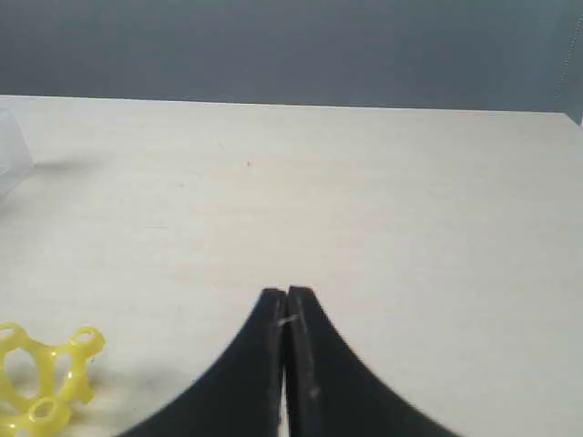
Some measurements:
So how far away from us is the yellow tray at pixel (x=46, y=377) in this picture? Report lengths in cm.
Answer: 28.6 cm.
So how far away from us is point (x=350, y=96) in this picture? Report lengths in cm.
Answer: 77.0 cm.
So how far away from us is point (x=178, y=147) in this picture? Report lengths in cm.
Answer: 55.7 cm.
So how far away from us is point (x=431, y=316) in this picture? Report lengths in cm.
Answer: 34.0 cm.
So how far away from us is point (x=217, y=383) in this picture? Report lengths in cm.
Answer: 7.3 cm.
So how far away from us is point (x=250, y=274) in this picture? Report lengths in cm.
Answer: 37.5 cm.
